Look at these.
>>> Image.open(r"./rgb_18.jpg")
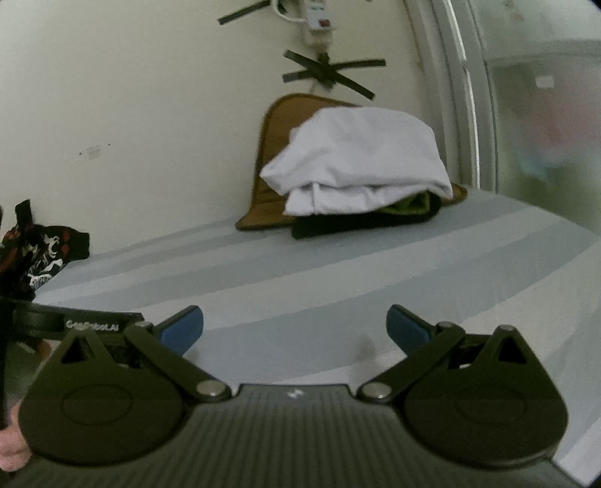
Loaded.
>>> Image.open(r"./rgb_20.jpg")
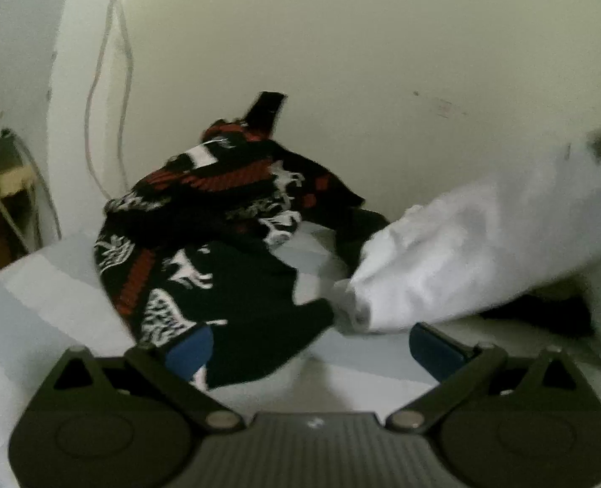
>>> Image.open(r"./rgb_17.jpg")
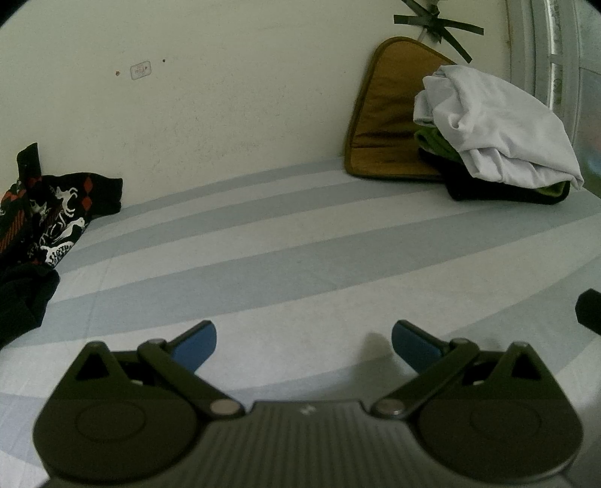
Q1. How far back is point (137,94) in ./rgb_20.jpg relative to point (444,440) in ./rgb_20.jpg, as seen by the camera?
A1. Approx. 409 millimeters

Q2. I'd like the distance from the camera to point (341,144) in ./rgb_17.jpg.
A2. Approx. 457 millimeters

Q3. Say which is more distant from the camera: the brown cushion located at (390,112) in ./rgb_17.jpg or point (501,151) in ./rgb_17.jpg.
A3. The brown cushion located at (390,112) in ./rgb_17.jpg

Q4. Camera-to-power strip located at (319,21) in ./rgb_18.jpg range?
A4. Approx. 337 millimeters

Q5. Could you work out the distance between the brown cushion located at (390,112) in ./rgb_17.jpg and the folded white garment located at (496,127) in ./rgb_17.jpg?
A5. Approx. 212 millimeters

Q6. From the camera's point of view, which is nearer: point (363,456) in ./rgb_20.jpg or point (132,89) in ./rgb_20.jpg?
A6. Point (363,456) in ./rgb_20.jpg

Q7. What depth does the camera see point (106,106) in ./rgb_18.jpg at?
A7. Approx. 354 millimeters

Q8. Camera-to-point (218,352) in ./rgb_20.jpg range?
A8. Approx. 167 millimeters

